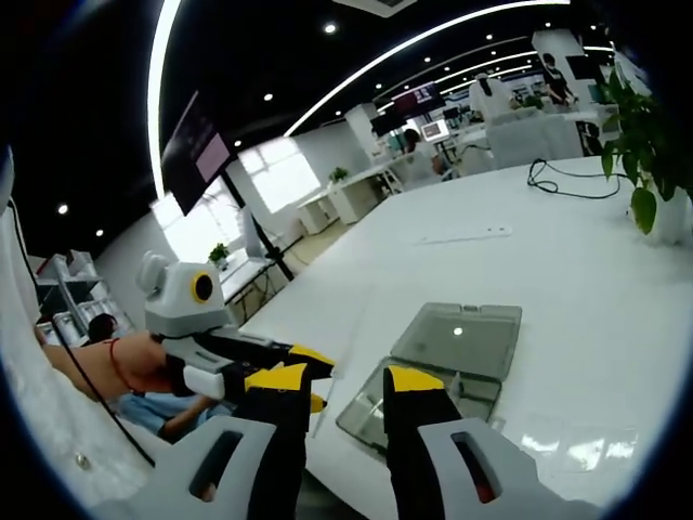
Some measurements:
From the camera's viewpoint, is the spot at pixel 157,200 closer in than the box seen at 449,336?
nope
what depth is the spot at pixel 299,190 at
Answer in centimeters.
540.6 cm
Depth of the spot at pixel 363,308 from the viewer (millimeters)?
495 mm
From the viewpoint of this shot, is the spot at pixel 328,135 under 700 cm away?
yep
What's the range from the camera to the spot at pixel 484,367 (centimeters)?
21.0 cm
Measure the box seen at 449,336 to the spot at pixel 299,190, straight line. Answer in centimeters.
564.4 cm
